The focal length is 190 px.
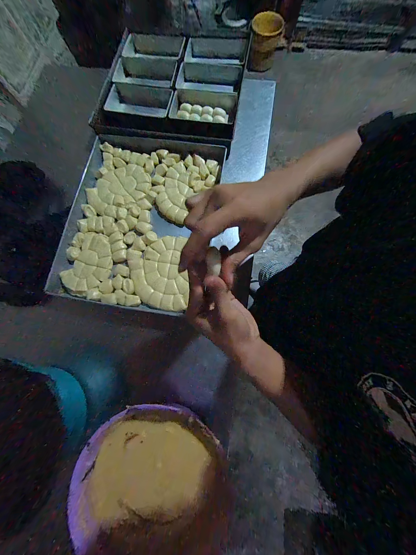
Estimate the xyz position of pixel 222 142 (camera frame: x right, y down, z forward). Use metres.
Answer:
(0.041, -0.391, 0.557)

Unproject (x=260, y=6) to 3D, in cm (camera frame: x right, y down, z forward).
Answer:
(15.8, -81.4, 57.8)

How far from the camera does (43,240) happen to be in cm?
54.6

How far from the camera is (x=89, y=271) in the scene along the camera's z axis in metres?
0.54

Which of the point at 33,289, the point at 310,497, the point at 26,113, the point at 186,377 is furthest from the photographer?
the point at 26,113

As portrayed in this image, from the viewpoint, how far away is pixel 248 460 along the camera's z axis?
0.31 m

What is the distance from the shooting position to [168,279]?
0.53 meters

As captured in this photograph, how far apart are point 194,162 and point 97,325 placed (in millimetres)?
542

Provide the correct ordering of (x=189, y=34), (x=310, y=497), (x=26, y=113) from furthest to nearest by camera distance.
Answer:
1. (x=189, y=34)
2. (x=26, y=113)
3. (x=310, y=497)

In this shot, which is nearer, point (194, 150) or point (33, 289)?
point (33, 289)

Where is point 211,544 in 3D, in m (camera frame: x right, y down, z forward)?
(0.004, 0.283, 0.204)

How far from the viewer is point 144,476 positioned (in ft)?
1.20

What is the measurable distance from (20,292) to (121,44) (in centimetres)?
96.4

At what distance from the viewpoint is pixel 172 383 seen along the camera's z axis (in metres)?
0.40

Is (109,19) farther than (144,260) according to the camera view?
Yes

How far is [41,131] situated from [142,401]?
79.1 cm

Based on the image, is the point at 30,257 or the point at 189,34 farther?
the point at 189,34

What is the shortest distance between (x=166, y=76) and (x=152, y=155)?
0.42m

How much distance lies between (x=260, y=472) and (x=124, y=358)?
319mm

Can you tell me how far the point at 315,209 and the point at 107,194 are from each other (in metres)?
0.58

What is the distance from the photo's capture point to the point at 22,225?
1.730 feet

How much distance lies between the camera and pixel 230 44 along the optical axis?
0.69 meters

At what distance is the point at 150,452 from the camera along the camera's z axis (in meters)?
0.39
